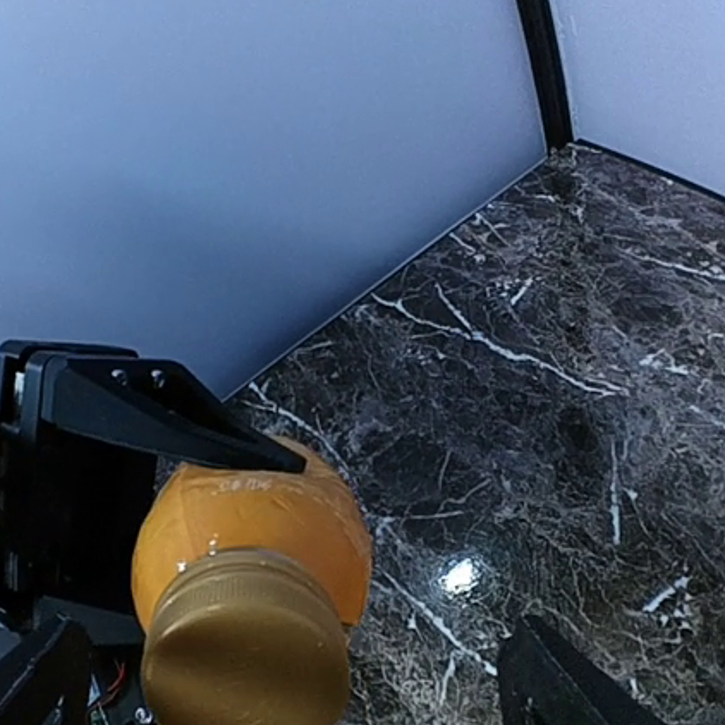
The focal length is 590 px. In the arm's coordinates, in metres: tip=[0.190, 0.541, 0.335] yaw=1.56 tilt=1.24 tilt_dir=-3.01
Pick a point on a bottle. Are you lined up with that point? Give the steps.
Bottle: at (251, 566)
Going straight down, the gripper lands at: (298, 653)
Gap right in the image ≈ -0.009 m
Gap up in the image ≈ 0.018 m
Image right, in the arm's axes = (cos(yaw), sin(yaw)) = (cos(1.56), sin(1.56)) = (0.011, 1.000)
Image up, in the arm's axes = (-sin(yaw), cos(yaw)) = (-1.000, 0.011)
Move = gap right · image right + gap up · image up = -0.009 · (0.011, 1.000) + 0.018 · (-1.000, 0.011) = (-0.018, -0.009) m
New position = tip + move = (0.190, 0.541) + (-0.018, -0.009) = (0.172, 0.532) m
Length of the move = √((-0.018)² + (-0.009)²) = 0.02012 m
Lined up (within 0.02 m)? 0.02012 ≥ 0.02, so no
